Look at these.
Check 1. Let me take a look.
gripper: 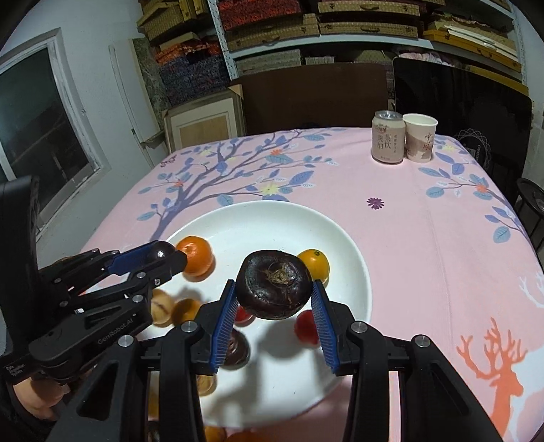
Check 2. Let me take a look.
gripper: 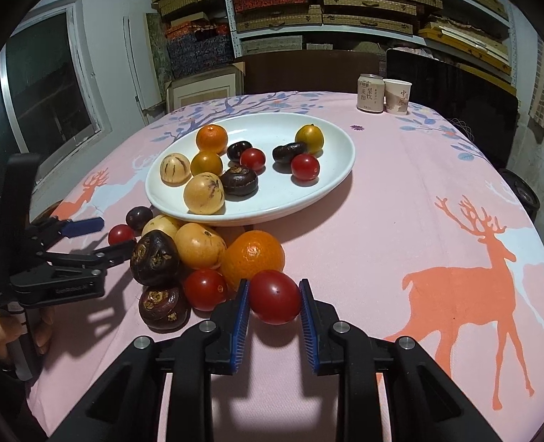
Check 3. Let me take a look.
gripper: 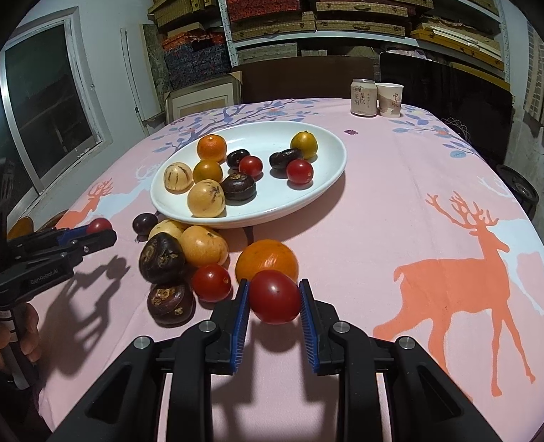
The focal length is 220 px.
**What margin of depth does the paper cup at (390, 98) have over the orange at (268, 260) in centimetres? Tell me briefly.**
26.9 centimetres farther.

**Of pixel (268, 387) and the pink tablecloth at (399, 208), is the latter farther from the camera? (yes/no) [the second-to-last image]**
Yes

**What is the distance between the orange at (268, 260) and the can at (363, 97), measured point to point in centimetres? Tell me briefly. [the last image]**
They're about 47.4 centimetres apart.

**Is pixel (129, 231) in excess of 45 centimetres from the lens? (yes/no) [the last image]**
No

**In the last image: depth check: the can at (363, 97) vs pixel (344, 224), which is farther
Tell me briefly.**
The farther one is the can at (363, 97).

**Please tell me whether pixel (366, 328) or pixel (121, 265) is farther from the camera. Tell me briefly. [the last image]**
Pixel (121, 265), I'd say.

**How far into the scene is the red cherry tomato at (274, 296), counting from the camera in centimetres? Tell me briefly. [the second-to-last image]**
I'd say 10.1 centimetres.

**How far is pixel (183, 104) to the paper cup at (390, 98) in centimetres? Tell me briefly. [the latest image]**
Best guess: 146.1 centimetres.

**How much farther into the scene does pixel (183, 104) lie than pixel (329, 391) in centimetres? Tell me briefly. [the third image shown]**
126.7 centimetres more distance.

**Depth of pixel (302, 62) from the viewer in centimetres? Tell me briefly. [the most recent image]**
Approximately 107.3 centimetres.

